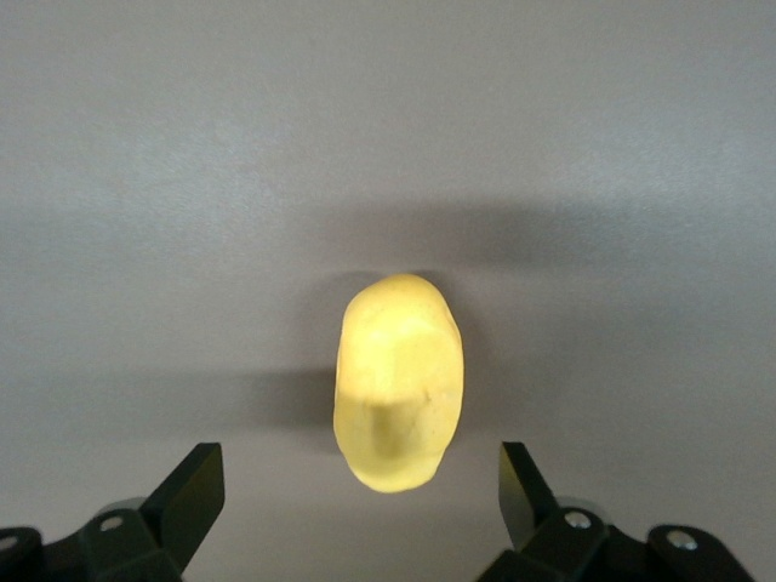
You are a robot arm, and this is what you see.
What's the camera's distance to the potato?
It's about 164 mm away.
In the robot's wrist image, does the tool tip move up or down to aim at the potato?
The gripper should go up.
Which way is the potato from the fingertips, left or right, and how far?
Probably 13 mm right.
